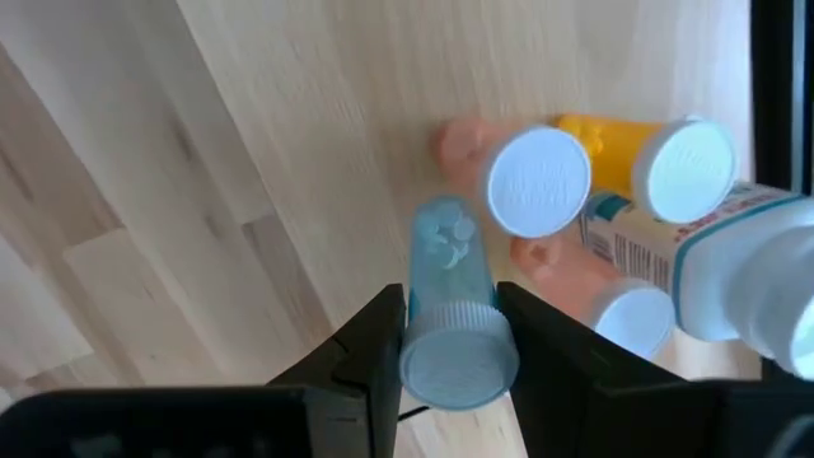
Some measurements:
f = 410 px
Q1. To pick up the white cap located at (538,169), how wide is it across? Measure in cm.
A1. 2.5 centimetres

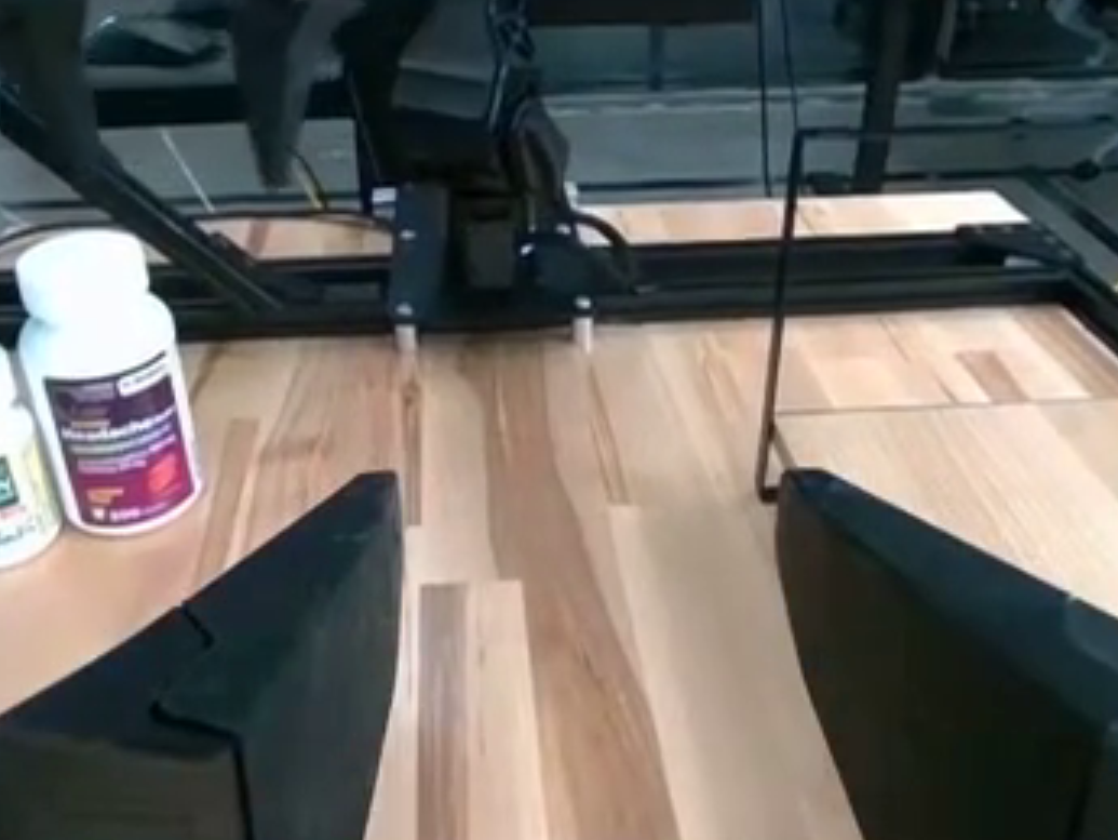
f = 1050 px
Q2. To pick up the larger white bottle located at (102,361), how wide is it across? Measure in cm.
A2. 6.2 centimetres

